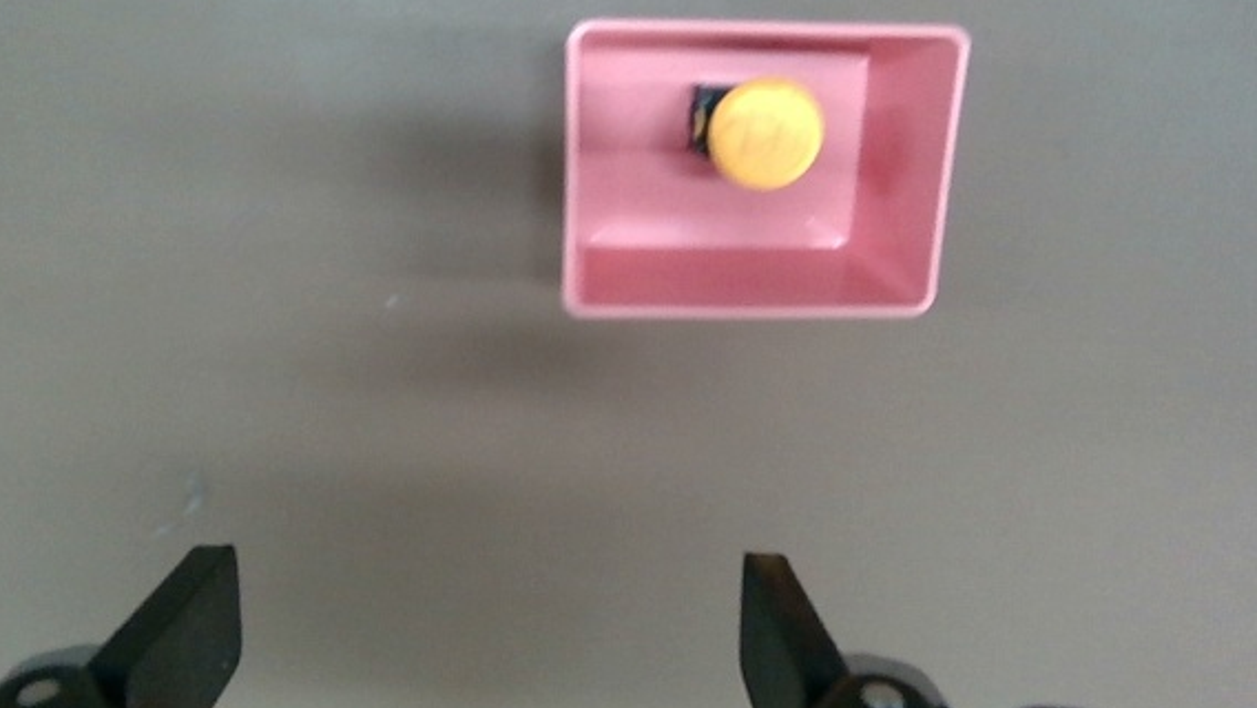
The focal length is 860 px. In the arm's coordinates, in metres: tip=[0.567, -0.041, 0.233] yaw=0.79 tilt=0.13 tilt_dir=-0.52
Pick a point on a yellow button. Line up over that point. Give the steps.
Yellow button: pixel (766, 125)
Where the gripper would land: (507, 267)
Offset right in the picture ≈ 0.093 m
Offset up in the picture ≈ 0.071 m
Picture right, in the arm's axes = (cos(yaw), sin(yaw)) = (cos(0.79), sin(0.79)) = (0.704, 0.710)
Picture up, in the arm's axes = (-sin(yaw), cos(yaw)) = (-0.710, 0.704)
Move = offset right × picture right + offset up × picture up = 0.093 × (0.704, 0.710) + 0.071 × (-0.710, 0.704) = (0.015, 0.116) m
Goal = tip + move = (0.567, -0.041) + (0.015, 0.116) = (0.582, 0.075) m
Length of the move = √(0.015² + 0.116²) = 0.117 m
Lined up before moving (within 0.02 m)? 0.117 ≥ 0.02, so no
